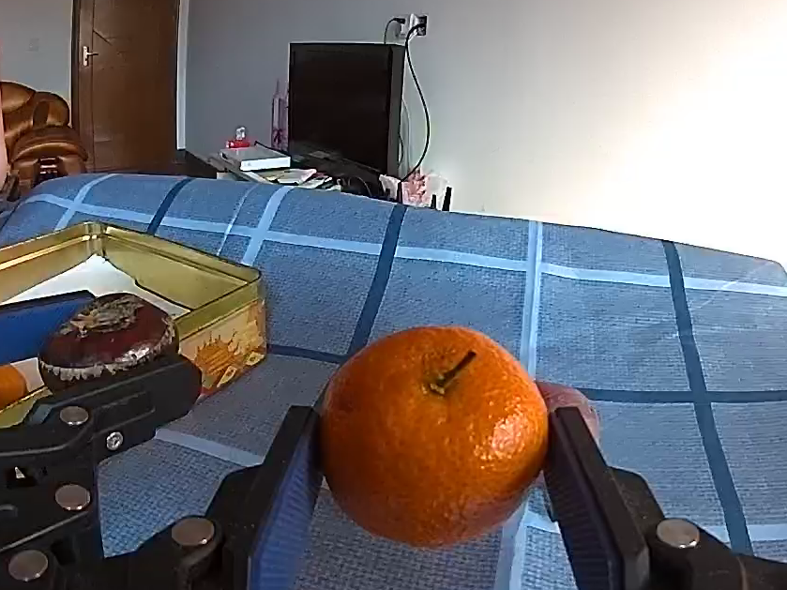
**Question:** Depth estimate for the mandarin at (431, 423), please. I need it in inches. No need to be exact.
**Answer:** 4 in

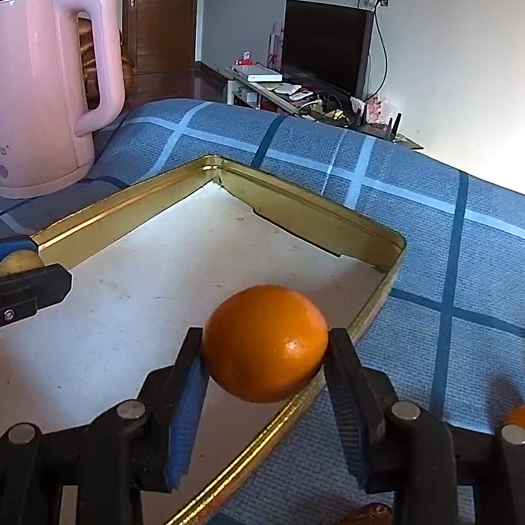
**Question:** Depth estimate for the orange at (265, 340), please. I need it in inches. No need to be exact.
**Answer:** 4 in

